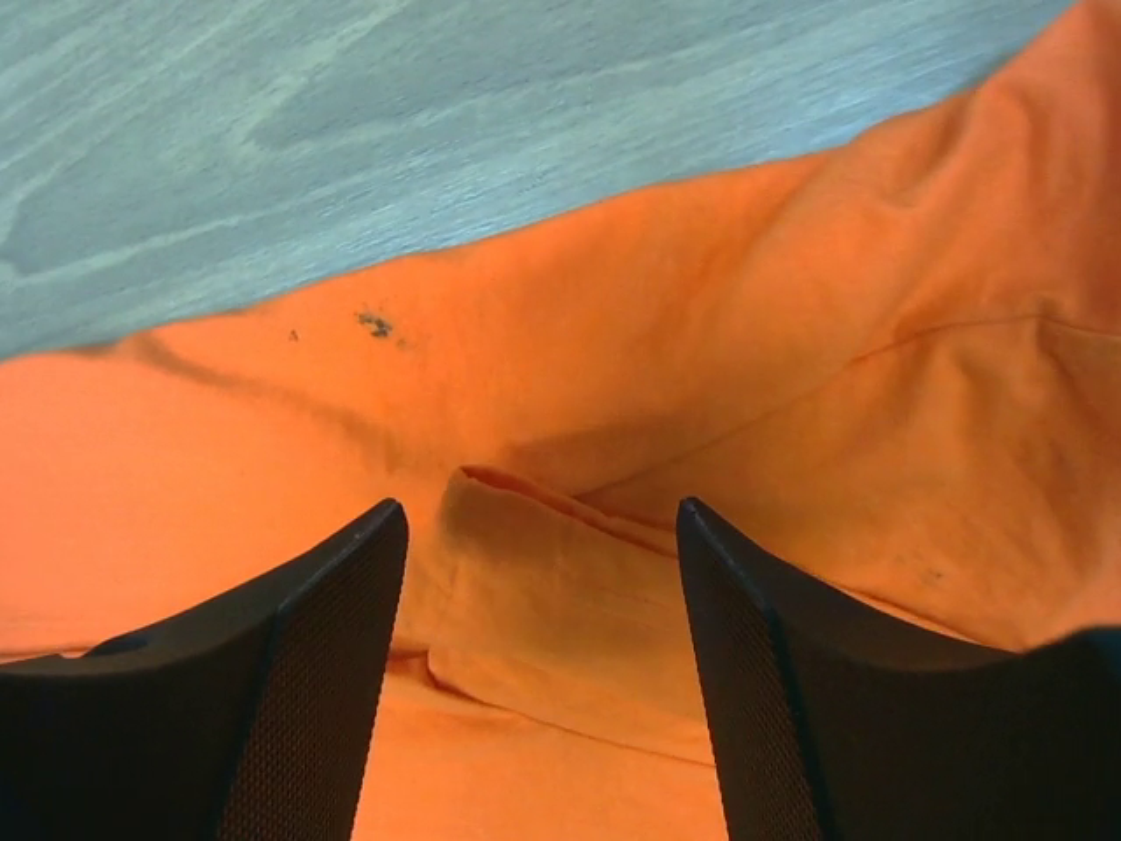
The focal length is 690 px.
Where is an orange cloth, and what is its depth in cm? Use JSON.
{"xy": [853, 346], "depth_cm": 14.0}
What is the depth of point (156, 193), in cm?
20.6
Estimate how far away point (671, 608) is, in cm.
16.7
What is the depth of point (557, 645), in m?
0.18
